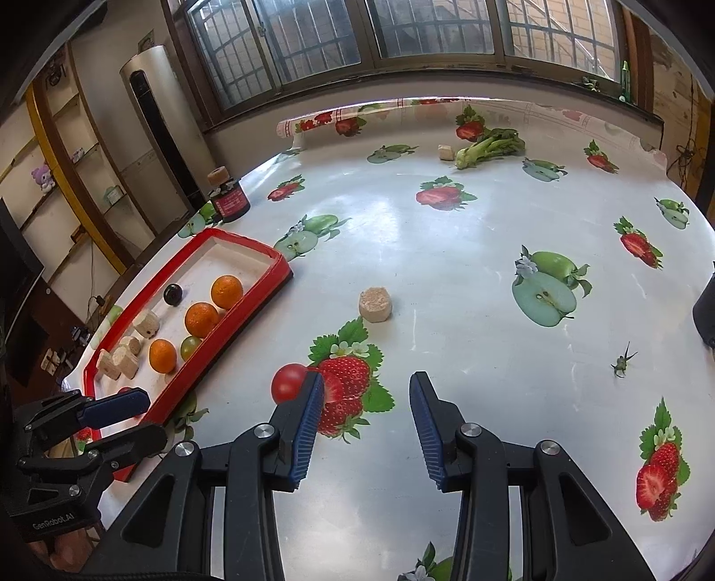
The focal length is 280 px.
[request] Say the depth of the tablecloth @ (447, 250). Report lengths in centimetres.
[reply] 24.8 cm
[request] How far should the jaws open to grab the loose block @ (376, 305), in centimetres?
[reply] 2.5 cm
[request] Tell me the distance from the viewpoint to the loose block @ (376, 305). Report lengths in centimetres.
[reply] 20.5 cm
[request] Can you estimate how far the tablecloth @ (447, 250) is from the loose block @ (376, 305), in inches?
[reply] 3.8 in
